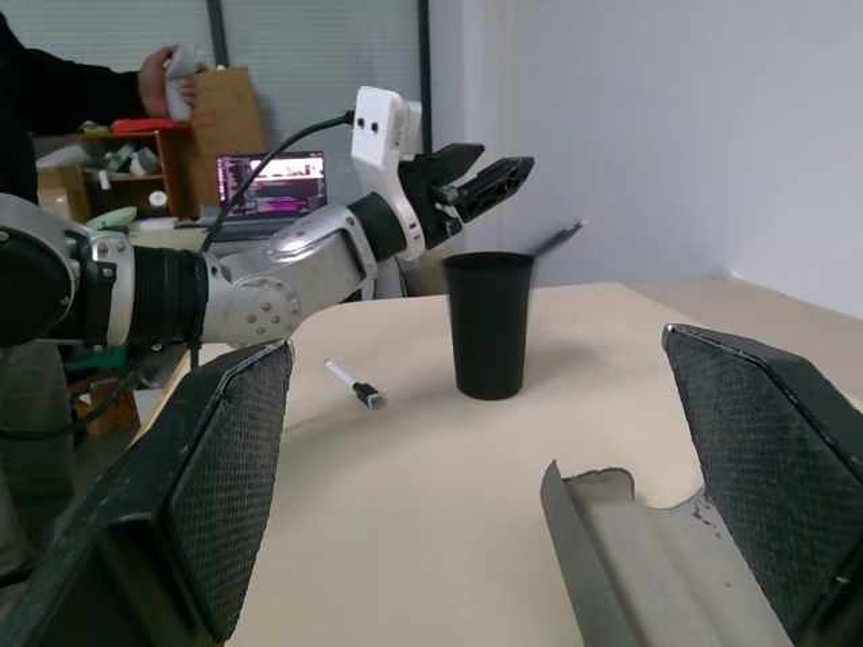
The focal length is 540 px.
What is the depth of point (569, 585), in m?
0.27
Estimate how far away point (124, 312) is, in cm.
28.9
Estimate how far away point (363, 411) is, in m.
0.45
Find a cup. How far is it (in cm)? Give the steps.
Pixel: (478, 324)
Edge pixels: (451, 326), (526, 326)
Span in pixels = 526 − 451 = 75 px
True span ≈ 6.3 cm
Depth = focal length × true span ÷ span in pixels = 540 × 6.3 ÷ 75 = 45.4 cm
